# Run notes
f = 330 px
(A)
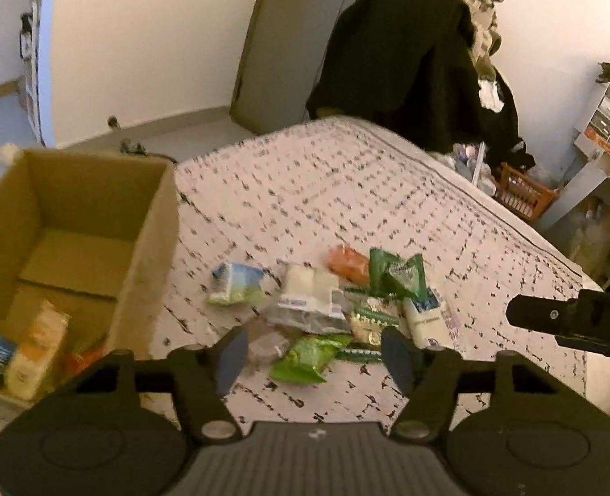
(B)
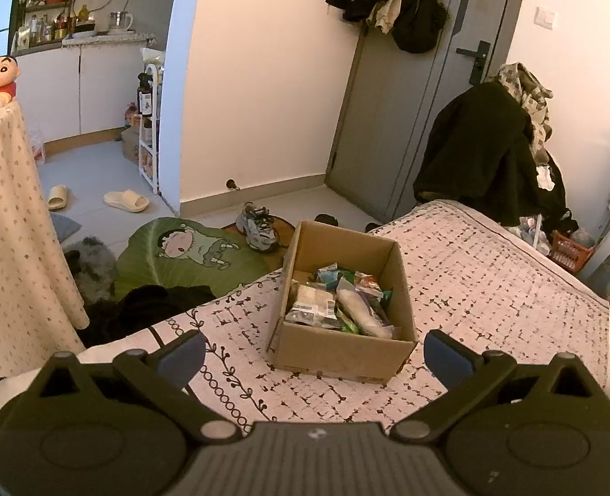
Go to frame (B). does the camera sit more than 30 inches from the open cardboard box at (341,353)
No
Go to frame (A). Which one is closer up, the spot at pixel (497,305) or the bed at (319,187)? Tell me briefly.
The spot at pixel (497,305) sits closer.
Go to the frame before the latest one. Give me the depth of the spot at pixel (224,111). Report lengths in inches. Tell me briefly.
61.7 inches.
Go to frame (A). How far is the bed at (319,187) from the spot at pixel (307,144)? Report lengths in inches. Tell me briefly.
Straight line: 4.3 inches.
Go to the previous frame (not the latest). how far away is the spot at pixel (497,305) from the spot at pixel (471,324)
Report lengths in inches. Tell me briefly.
Just about 2.6 inches.
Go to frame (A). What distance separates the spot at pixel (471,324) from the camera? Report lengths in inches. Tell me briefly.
It's about 12.9 inches away.
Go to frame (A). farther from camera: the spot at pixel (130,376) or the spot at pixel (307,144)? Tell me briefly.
It would be the spot at pixel (307,144).
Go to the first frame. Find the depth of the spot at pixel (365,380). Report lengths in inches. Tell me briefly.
The spot at pixel (365,380) sits about 10.1 inches away.
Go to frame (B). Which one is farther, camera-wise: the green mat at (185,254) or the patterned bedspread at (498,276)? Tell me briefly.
It's the green mat.
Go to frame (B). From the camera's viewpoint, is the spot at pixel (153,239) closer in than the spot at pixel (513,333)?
No
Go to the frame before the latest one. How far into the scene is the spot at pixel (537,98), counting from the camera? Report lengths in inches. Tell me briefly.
The spot at pixel (537,98) sits about 30.1 inches away.
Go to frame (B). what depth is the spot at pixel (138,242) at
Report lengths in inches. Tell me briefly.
About 48.0 inches from the camera.
